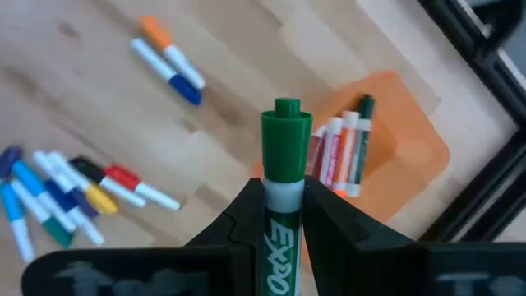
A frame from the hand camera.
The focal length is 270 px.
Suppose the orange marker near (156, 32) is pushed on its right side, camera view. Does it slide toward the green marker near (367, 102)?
no
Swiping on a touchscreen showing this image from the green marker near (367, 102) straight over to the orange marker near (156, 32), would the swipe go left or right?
left
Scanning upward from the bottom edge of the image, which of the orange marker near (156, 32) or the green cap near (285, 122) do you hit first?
the green cap
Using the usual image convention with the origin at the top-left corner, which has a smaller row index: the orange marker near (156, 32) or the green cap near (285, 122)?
the orange marker
